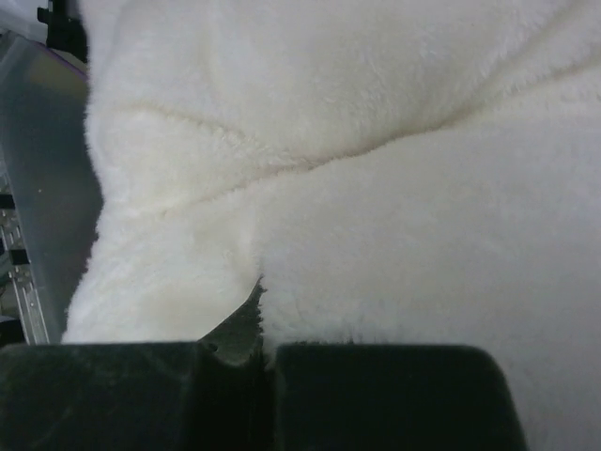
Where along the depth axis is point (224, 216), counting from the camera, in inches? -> 6 inches.
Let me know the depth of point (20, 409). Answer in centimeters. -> 3 centimeters.
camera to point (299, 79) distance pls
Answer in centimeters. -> 14 centimeters.
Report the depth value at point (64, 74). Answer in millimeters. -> 606 millimeters.
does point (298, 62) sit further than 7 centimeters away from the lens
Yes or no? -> Yes.
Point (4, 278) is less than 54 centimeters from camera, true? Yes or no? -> No.
